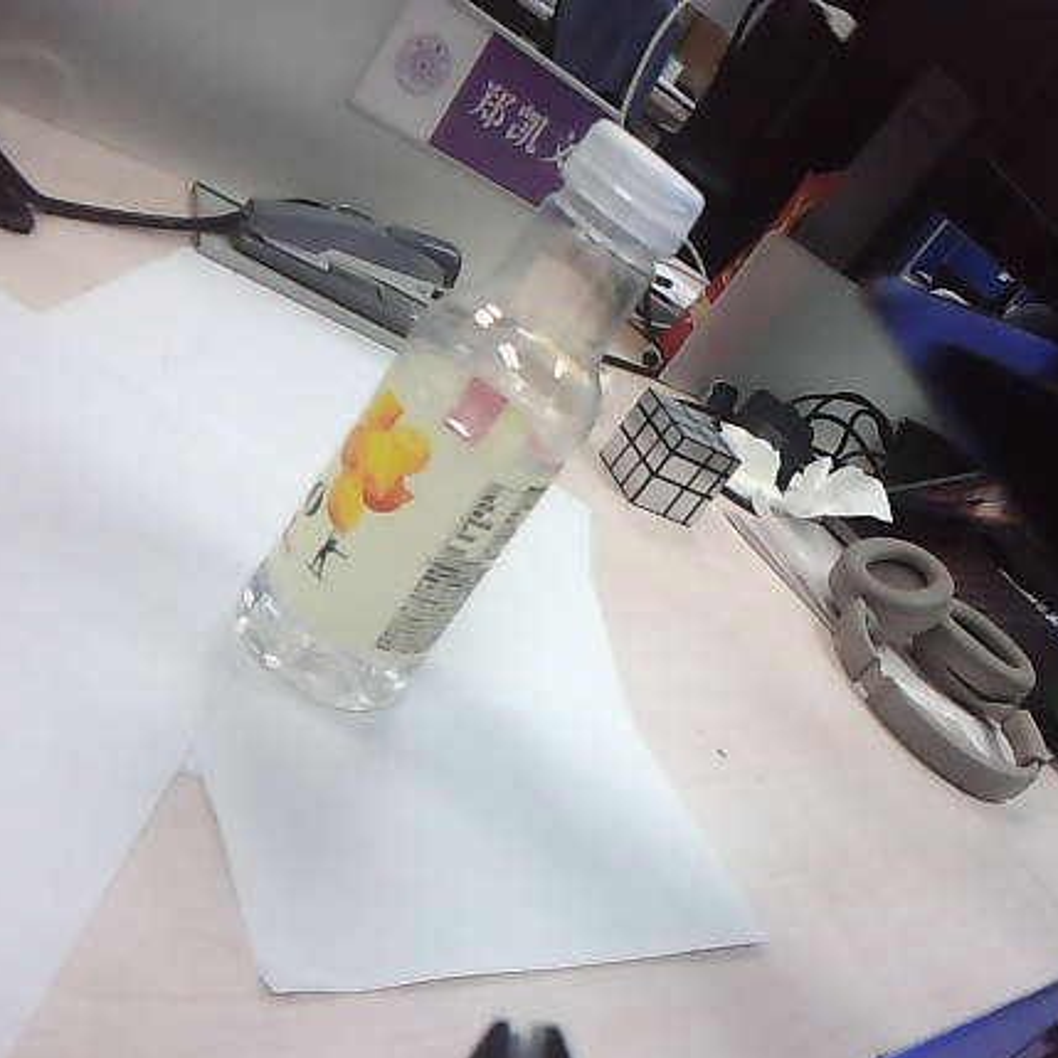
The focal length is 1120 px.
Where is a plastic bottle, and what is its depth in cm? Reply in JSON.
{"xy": [472, 420], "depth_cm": 31.9}
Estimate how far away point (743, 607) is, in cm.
70.5
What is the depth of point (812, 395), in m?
1.14
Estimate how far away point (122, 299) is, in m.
0.51
